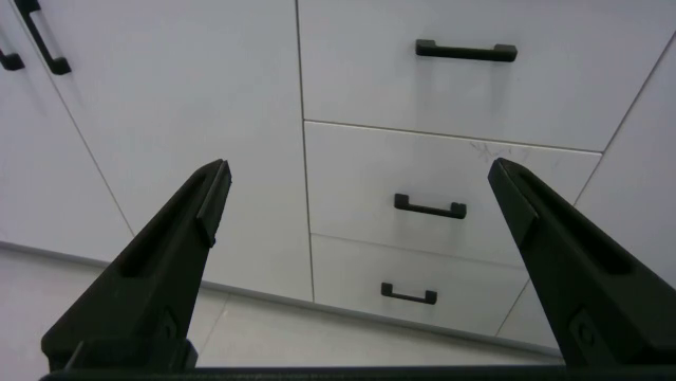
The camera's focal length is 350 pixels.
What's the range from the camera to the spot at pixel (299, 191)? Tell me briefly.
0.539 m or so.
How far into the scene is the spot at pixel (326, 109), counting from the camera? Answer in a sentence.
The camera is 0.450 m from the spot at pixel (326, 109).
Depth reading at the spot at pixel (582, 205)? Tell me briefly.
Roughly 0.465 m.
